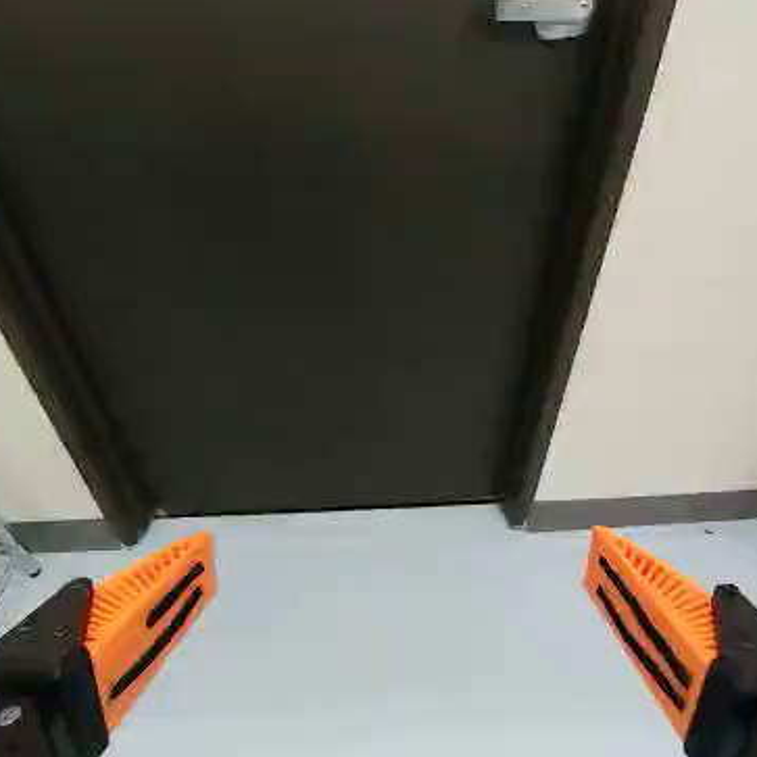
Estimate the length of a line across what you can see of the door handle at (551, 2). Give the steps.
Real size ≈ 13.1 cm
Endpoints: (495, 2), (595, 2)
Size in pixels = 595 − 495 = 100 px
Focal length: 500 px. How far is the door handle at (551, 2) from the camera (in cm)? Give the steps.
Depth = focal length × real size / size in pixels = 500 × 13.1 / 100 = 65.5 cm
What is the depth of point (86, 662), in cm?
11.6
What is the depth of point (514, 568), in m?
1.159
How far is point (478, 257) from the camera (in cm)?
90.5
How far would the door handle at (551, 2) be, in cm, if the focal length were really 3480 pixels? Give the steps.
Depth = focal length × real size / size in pixels = 3480 × 13.1 / 100 = 455.9 cm
